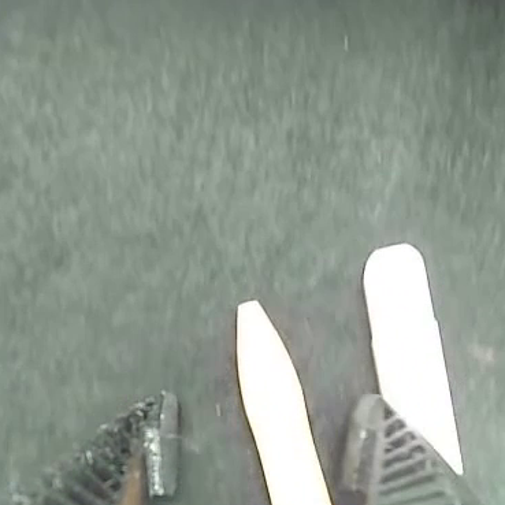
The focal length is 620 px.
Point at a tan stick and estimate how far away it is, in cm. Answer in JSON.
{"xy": [286, 472], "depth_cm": 11.2}
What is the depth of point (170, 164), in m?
0.11
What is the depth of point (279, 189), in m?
0.12
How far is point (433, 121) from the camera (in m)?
0.12
